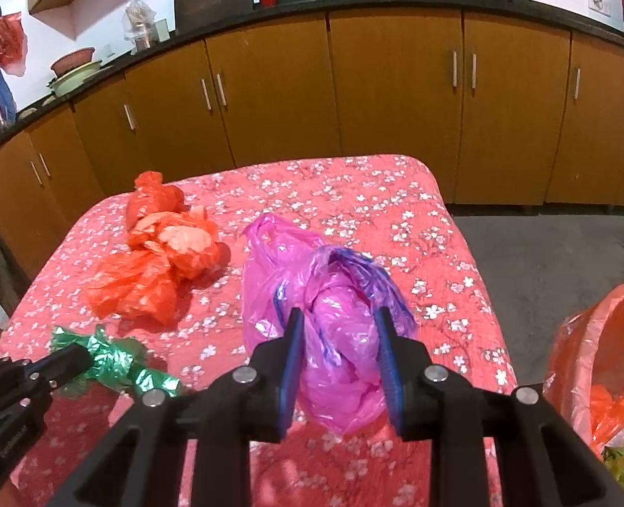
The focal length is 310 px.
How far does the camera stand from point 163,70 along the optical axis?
31.49 inches

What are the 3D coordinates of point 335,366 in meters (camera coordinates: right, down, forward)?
(0.008, 0.041, 0.105)

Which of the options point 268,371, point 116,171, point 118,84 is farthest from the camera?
point 116,171

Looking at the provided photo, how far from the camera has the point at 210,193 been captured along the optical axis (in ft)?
1.215

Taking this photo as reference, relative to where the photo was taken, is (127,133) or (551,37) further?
(127,133)

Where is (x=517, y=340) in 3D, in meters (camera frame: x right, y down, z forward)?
(0.530, 0.236, 0.642)

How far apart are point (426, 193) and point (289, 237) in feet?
0.612

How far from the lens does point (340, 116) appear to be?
2.772ft

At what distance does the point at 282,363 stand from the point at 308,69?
34.40 inches

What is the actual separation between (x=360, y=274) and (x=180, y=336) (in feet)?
0.518

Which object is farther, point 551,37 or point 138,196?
point 551,37

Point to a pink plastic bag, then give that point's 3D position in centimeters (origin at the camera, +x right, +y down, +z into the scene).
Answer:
[338, 316], at (1.0, 2.4, 11.5)

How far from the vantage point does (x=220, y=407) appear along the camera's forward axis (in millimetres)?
67

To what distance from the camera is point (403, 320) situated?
0.400 ft

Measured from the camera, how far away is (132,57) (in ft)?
2.509

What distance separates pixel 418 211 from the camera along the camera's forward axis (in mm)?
271

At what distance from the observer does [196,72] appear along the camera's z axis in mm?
798

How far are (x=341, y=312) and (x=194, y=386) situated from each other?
127 millimetres
